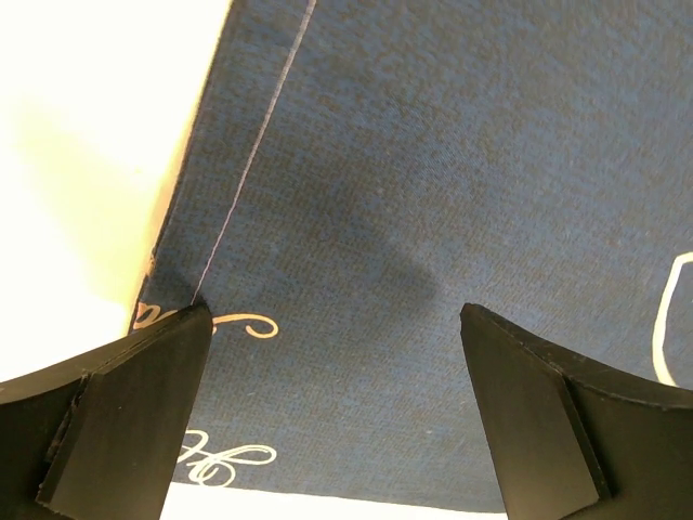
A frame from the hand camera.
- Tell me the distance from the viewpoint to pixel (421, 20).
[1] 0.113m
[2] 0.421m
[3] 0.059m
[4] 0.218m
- [1] 0.113m
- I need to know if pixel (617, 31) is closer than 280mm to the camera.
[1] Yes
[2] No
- [1] Yes
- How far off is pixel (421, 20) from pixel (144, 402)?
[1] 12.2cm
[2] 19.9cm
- [1] 12.2cm
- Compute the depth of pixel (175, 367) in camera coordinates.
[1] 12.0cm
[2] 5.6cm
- [1] 12.0cm
